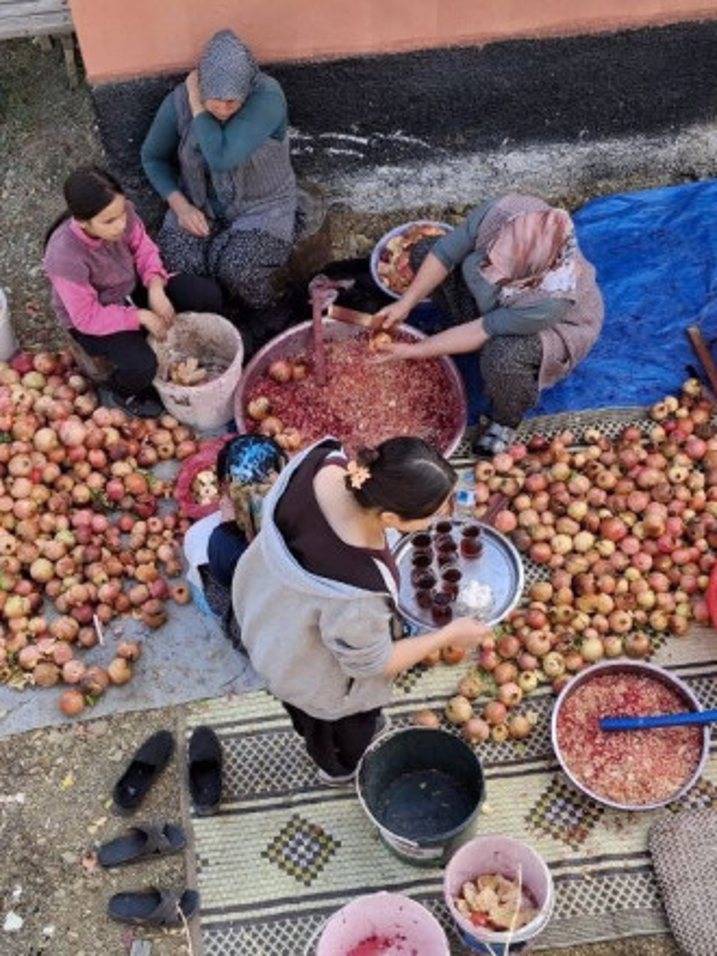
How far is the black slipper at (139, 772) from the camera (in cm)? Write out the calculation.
Opposite edges: (170, 730), (116, 810)
True size parallel to the image plane ≈ 30.3 cm
Size in the image = √((170 - 116)² + (810 - 730)²) = 97 px
Focal length ≈ 1270 px
Distance = focal length · true size / size in the image = 1270 · 30.3 / 97 = 396.7 cm
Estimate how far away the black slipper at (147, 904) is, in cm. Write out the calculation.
Opposite edges: (106, 903), (197, 910)
True size parallel to the image plane ≈ 26.7 cm
Size in the image = √((197 - 106)² + (910 - 903)²) = 91 px
Distance = focal length · true size / size in the image = 1270 · 26.7 / 91 = 372.6 cm
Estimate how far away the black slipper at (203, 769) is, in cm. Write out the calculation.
Opposite edges: (205, 726), (205, 813)
True size parallel to the image plane ≈ 27.5 cm
Size in the image = 813 - 726 = 87 px
Distance = focal length · true size / size in the image = 1270 · 27.5 / 87 = 401.4 cm
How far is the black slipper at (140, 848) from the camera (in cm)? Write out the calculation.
Opposite edges: (94, 854), (185, 832)
True size parallel to the image plane ≈ 28.4 cm
Size in the image = √((185 - 94)² + (854 - 832)²) = 94 px
Distance = focal length · true size / size in the image = 1270 · 28.4 / 94 = 383.7 cm
